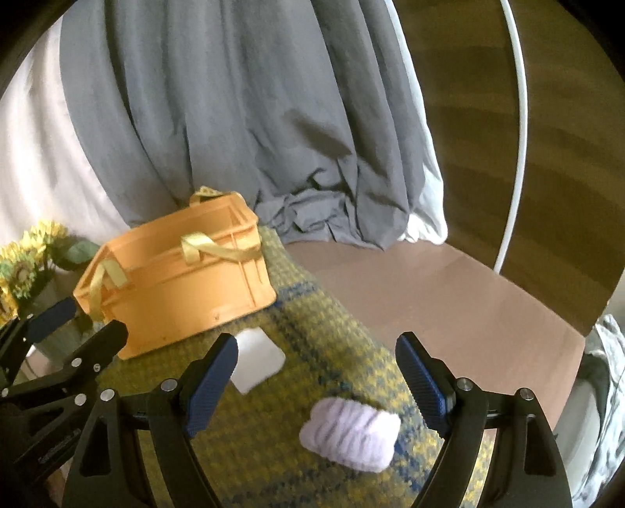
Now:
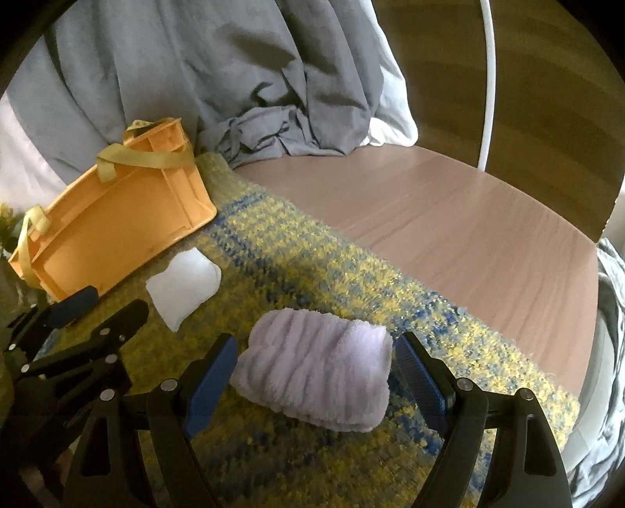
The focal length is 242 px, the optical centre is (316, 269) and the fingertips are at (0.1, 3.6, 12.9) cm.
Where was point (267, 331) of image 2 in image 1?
[327, 412]
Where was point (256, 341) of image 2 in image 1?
[319, 416]
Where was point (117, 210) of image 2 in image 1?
[193, 283]
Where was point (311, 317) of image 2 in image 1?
[355, 406]
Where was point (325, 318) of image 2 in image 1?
[364, 407]
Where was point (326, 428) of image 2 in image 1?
[352, 468]
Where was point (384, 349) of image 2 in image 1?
[396, 427]
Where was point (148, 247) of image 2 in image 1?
[214, 315]
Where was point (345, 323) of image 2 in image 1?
[375, 412]
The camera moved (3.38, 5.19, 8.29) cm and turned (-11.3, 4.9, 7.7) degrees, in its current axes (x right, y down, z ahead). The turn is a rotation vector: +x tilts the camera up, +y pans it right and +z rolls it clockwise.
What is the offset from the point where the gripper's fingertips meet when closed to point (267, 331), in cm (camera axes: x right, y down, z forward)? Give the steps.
In image 1: (327, 412)
Lens distortion: too large to triangulate
Depth ≈ 12.6 cm
Right of the camera ≈ -2.6 cm
Down from the camera ≈ 3.4 cm
From the fingertips = (right, down, depth) - fingertips = (-2.6, 3.4, 12.6) - (0.1, 3.6, 12.9) = (-2.7, -0.2, -0.3) cm
Between the fingers? maybe
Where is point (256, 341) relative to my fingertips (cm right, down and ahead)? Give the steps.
In image 1: (319, 416)
Lens distortion: too large to triangulate
Depth ≈ 12.5 cm
Right of the camera ≈ -3.2 cm
Down from the camera ≈ 4.0 cm
From the fingertips = (right, down, depth) - fingertips = (-3.2, 4.0, 12.5) - (0.1, 3.6, 12.9) = (-3.3, 0.4, -0.4) cm
Between the fingers? maybe
